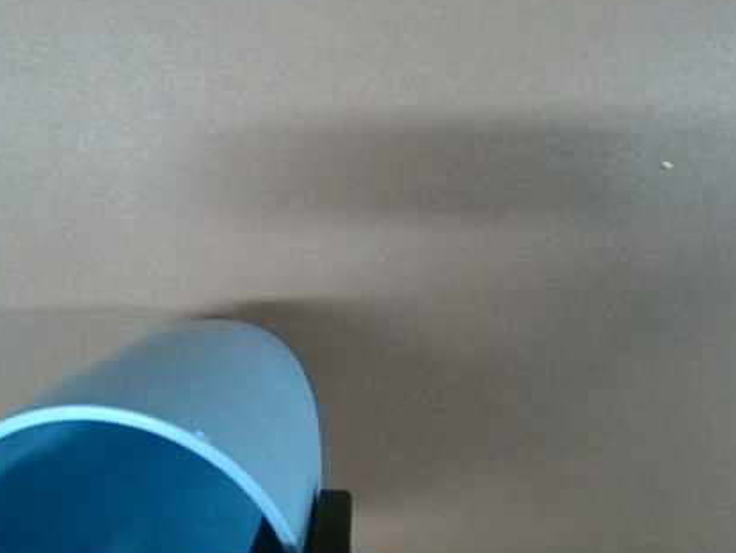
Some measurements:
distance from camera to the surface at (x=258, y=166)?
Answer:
0.225 metres
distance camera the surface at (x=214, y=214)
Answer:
0.226 metres
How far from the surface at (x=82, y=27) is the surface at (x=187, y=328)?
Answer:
0.099 metres
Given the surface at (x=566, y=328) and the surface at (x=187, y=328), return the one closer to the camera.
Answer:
the surface at (x=187, y=328)
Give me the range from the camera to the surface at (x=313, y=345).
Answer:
0.237 metres
